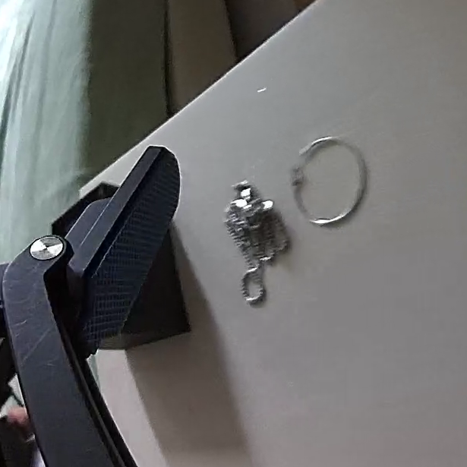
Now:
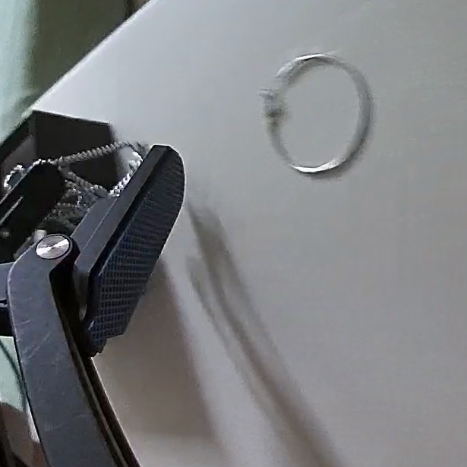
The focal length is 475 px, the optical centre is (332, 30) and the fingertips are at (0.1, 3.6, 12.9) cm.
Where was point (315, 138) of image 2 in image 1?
[327, 197]
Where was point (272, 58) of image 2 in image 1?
[294, 140]
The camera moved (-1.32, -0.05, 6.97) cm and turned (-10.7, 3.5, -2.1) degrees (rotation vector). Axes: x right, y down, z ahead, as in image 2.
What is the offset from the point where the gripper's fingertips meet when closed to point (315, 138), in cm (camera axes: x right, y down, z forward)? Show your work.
Match in image 1: (327, 197)
Lens distortion: too large to triangulate
Estimated depth ≈ 19.6 cm
Right of the camera = (x - centre x) · depth / focal length = (315 - 332) · 19.6 / 475 = -0.7 cm
Down from the camera = (y - centre y) · depth / focal length = (138 - 30) · 19.6 / 475 = 4.5 cm
From the fingertips = (right, down, depth) - fingertips = (-0.7, 4.5, 19.6) - (0.1, 3.6, 12.9) = (-0.8, 0.9, 6.7) cm
If I closed now, would that point be between the fingertips? no
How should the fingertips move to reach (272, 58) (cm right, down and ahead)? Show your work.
Match in image 1: (294, 140)
Lens distortion: too large to triangulate
Estimated depth ≈ 22.1 cm
Right of the camera = (x - centre x) · depth / focal length = (272 - 332) · 22.1 / 475 = -2.8 cm
Down from the camera = (y - centre y) · depth / focal length = (58 - 30) · 22.1 / 475 = 1.3 cm
From the fingertips = (right, down, depth) - fingertips = (-2.8, 1.3, 22.1) - (0.1, 3.6, 12.9) = (-2.9, -2.3, 9.2) cm
If I closed now, would that point be between the fingertips? no
